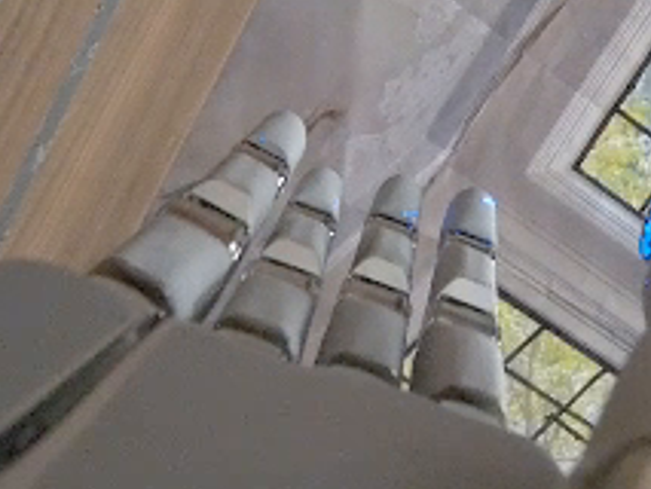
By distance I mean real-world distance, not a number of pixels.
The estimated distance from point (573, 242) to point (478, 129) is 4.8 inches.
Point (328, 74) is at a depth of 21.9 inches.
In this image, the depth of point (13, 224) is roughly 13.7 inches.
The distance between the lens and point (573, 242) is 22.1 inches.
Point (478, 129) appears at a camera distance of 21.6 inches.
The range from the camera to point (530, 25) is 20.7 inches.
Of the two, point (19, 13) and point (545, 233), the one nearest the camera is point (19, 13).
